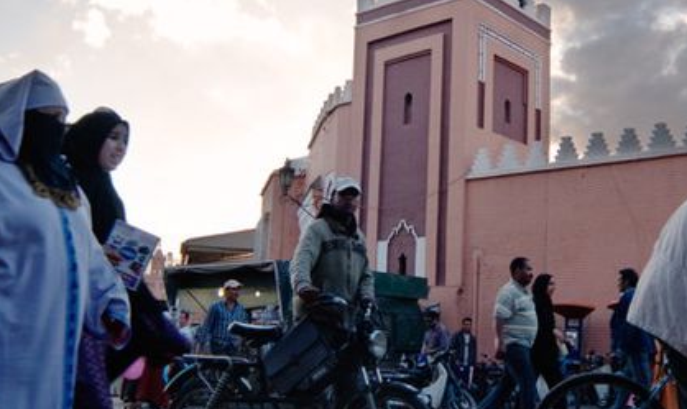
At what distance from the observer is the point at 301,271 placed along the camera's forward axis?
5.62m

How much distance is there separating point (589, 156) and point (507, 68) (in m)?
5.79

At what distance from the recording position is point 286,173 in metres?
31.0

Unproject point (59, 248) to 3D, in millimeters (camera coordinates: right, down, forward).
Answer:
(-873, 137, 2974)

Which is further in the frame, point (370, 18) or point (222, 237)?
point (222, 237)

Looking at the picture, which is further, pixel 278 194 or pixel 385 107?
pixel 278 194

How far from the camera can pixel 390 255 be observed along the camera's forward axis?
2330cm

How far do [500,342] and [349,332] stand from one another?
339 cm

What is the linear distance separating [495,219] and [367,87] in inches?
251

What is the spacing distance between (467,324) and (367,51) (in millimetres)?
11565

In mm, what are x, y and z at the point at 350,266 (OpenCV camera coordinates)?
(59, 394, 5779)

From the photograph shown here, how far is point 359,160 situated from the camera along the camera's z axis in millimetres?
25050

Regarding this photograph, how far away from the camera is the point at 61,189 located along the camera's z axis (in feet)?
10.3

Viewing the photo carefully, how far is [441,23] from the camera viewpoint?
2399cm

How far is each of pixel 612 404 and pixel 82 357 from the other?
231 centimetres

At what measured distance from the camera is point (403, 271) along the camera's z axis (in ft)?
74.4

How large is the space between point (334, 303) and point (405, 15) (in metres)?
20.7

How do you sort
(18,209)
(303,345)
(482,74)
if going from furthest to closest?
(482,74) > (303,345) > (18,209)

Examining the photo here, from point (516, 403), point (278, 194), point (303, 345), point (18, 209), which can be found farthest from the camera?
point (278, 194)

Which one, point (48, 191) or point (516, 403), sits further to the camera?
point (516, 403)

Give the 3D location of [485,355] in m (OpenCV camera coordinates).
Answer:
(3.11, 3.29, 19.45)

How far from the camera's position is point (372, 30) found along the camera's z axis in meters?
25.8

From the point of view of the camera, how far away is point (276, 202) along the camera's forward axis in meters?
33.4
